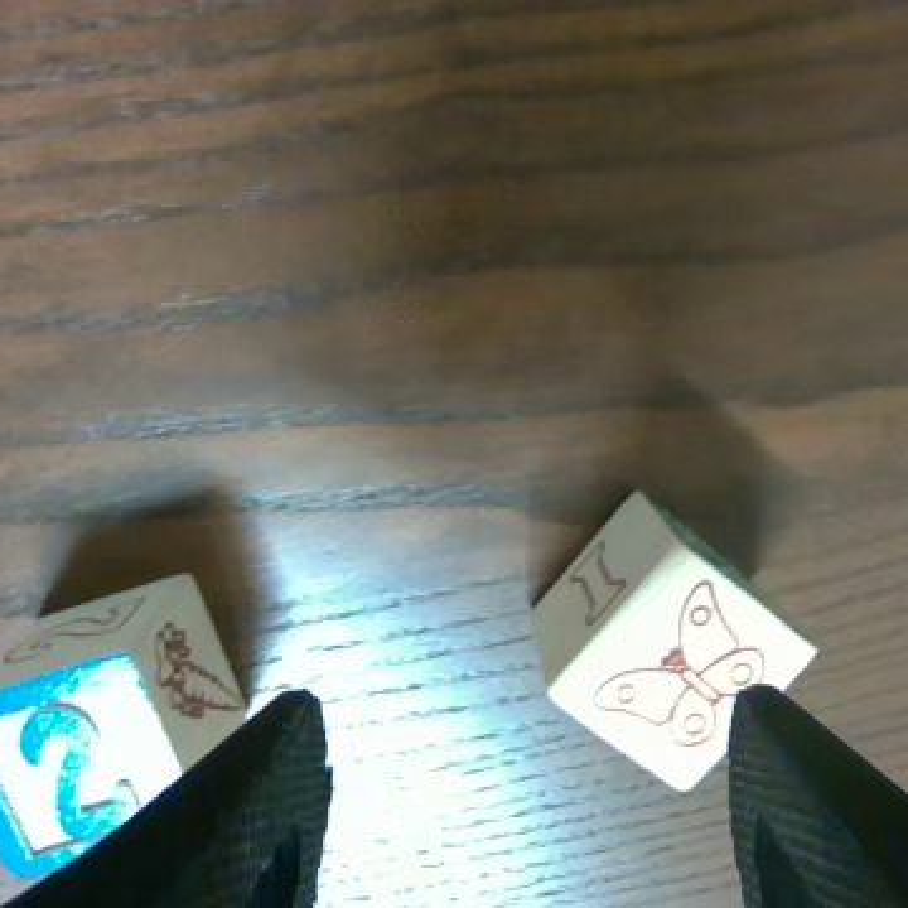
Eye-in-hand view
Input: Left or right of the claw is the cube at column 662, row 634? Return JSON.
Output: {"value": "right"}
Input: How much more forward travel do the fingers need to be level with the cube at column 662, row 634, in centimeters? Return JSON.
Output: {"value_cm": 2.5}
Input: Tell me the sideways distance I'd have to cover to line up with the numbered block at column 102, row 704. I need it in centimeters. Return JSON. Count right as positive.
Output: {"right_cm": -5.9}
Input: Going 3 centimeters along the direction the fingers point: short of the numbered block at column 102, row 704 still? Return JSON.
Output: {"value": false}
